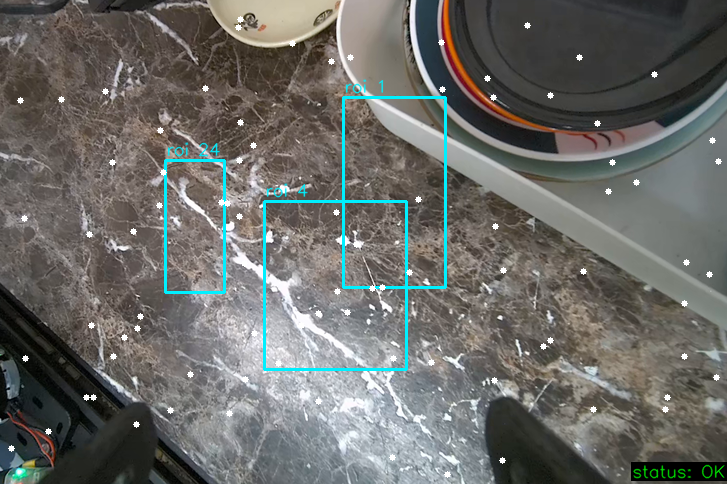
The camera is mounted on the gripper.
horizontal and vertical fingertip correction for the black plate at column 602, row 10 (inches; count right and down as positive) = 6.4, -4.0
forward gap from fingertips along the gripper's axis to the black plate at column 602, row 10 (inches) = 6.5
